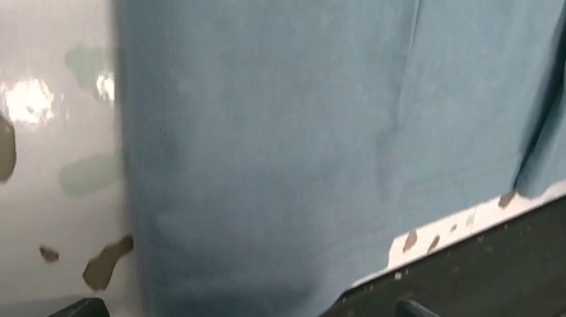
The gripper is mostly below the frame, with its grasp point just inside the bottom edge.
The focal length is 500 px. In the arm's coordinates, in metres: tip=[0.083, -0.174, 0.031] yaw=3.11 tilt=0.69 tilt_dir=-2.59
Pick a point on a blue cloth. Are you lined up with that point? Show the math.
Blue cloth: at (339, 82)
Where the gripper would land if lowered straight down: (211, 273)
Gap right in the picture ~ 0.055 m
Gap up in the picture ~ 0.056 m
Picture right, in the arm's axes = (cos(yaw), sin(yaw)) = (cos(3.11), sin(3.11)) = (-1.000, 0.032)
Picture up, in the arm's axes = (-sin(yaw), cos(yaw)) = (-0.032, -1.000)
Move = gap right * picture right + gap up * picture up = 0.055 * (-1.000, 0.032) + 0.056 * (-0.032, -1.000) = (-0.057, -0.054) m
New position = tip + move = (0.083, -0.174) + (-0.057, -0.054) = (0.026, -0.228) m
Length of the move = sqrt((-0.057)**2 + (-0.054)**2) = 0.079 m
Lined up (within 0.02 m)? 0.079 >= 0.02, so no
